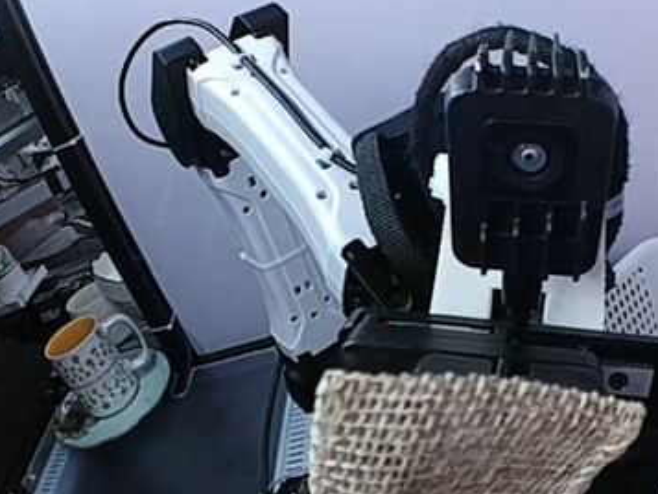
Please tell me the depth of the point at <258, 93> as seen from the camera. ~38.1 centimetres
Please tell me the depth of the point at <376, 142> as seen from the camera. ~23.5 centimetres
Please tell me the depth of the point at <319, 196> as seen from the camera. ~34.2 centimetres
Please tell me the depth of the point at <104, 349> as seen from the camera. ~79.6 centimetres
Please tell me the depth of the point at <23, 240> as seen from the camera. ~132.0 centimetres
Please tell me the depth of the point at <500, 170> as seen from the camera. ~13.1 centimetres
